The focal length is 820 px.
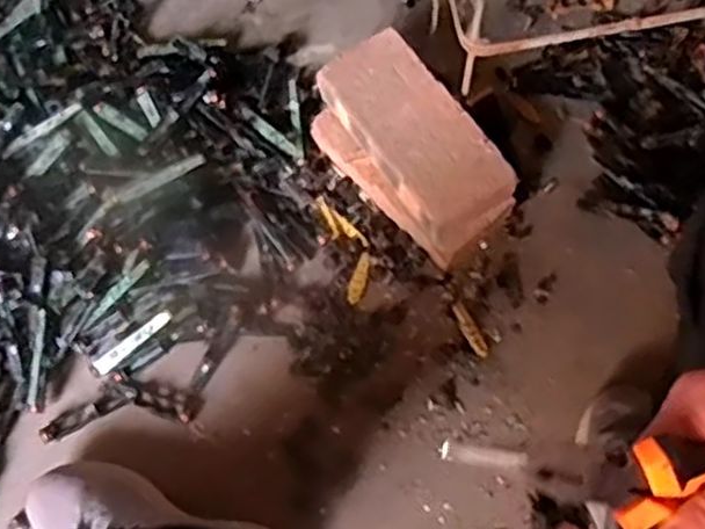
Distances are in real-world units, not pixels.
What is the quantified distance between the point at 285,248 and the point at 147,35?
1.067 ft

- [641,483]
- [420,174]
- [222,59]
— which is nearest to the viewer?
[641,483]

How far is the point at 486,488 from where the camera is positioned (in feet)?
2.633

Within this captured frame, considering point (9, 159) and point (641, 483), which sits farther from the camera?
point (9, 159)

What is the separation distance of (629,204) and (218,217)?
432mm

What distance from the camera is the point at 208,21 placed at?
980 millimetres

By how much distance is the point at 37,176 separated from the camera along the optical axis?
0.856 meters

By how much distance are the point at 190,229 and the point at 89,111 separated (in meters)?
0.176

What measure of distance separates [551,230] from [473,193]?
12.6 centimetres

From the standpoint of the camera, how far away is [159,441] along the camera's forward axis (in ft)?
2.704

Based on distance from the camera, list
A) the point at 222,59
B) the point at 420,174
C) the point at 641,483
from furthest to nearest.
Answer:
the point at 222,59 → the point at 420,174 → the point at 641,483

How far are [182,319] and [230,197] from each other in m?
0.138

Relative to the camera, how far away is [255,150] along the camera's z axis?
35.33 inches

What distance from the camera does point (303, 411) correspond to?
0.829m

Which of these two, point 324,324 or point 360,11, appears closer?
point 324,324

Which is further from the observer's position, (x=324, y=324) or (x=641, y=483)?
(x=324, y=324)

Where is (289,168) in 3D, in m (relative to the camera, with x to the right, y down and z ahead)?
(-0.069, -0.105, 0.902)

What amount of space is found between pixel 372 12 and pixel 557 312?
41.6 centimetres

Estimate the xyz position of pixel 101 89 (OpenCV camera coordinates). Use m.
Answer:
(-0.272, -0.189, 0.891)

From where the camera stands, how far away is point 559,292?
865 mm

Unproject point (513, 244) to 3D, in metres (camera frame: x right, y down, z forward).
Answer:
(0.171, -0.022, 0.880)

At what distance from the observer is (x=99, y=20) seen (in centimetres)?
95.0

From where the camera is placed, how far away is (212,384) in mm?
841
